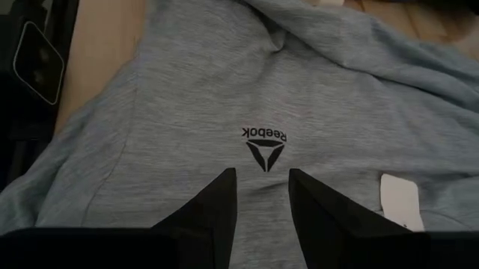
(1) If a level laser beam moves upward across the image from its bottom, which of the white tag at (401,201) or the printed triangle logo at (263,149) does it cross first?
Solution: The white tag
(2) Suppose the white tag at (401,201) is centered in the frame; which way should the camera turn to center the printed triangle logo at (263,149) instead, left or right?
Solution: Left
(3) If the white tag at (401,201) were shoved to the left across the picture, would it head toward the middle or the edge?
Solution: The middle
